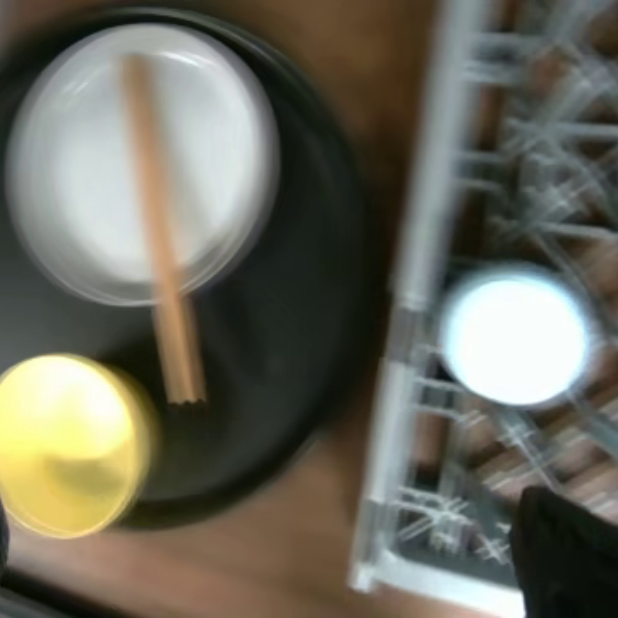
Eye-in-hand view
1. Should the TCP slide left or right to align with the yellow bowl at (64, 430)? Answer in a sentence.
To center on the yellow bowl at (64, 430), the arm must translate left.
2. The yellow bowl at (64, 430) — how far ahead of the fingertips along the approach axis? Answer in a sentence.
Measured along the approach axis, the fingertips are short of the yellow bowl at (64, 430) by 0.263 meters.
